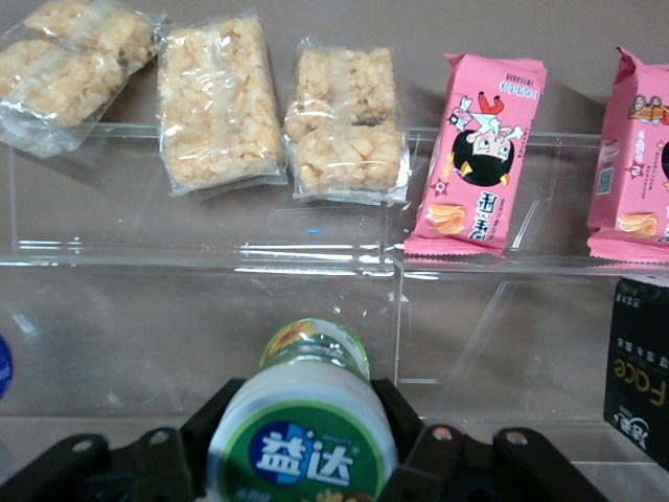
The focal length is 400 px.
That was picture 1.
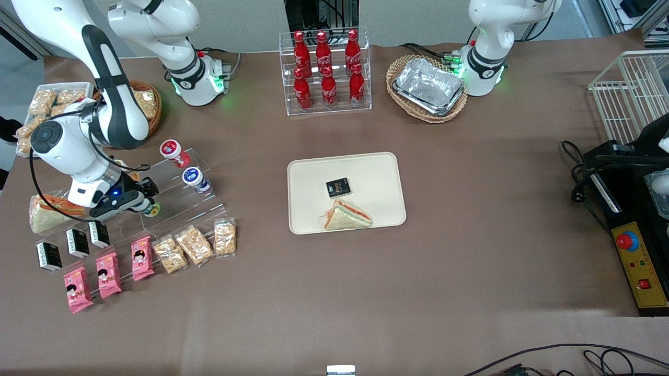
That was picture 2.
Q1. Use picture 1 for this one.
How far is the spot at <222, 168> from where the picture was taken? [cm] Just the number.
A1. 22.6

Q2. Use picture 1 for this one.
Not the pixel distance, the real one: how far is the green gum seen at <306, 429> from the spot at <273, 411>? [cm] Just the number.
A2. 1.0

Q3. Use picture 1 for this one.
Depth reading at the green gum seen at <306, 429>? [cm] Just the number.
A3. 10.4

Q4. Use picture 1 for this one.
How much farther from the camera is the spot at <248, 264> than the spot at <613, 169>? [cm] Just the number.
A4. 4.8

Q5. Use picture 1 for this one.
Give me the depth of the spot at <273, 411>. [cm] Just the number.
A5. 10.4

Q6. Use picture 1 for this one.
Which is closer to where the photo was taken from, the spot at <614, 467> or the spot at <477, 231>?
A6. spot at <477, 231>

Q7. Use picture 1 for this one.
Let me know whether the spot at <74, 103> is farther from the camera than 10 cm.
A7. yes

